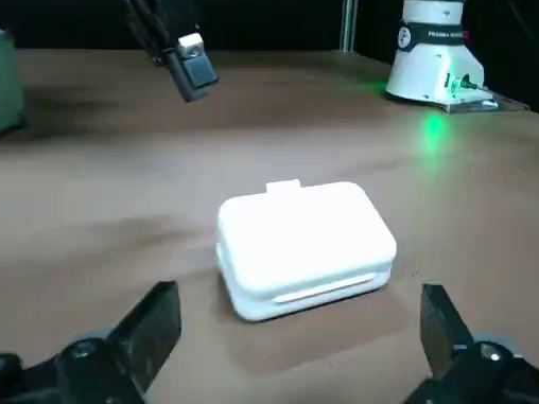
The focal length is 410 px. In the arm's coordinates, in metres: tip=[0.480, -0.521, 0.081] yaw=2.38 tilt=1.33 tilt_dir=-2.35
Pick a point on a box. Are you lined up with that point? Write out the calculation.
Box: pixel (303, 247)
Spot straight below the gripper: below the picture
Gap right in the picture ~ -0.004 m
Gap up in the picture ~ 0.085 m
Picture right, in the arm's axes = (cos(yaw), sin(yaw)) = (cos(2.38), sin(2.38)) = (-0.724, 0.690)
Picture up, in the arm's axes = (-sin(yaw), cos(yaw)) = (-0.690, -0.724)
Move = gap right * picture right + gap up * picture up = -0.004 * (-0.724, 0.690) + 0.085 * (-0.690, -0.724) = (-0.056, -0.064) m
New position = tip + move = (0.480, -0.521) + (-0.056, -0.064) = (0.424, -0.585) m
Distance to move = sqrt((-0.056)**2 + (-0.064)**2) = 0.085 m
Lined up (within 0.02 m)? 0.085 >= 0.02, so no
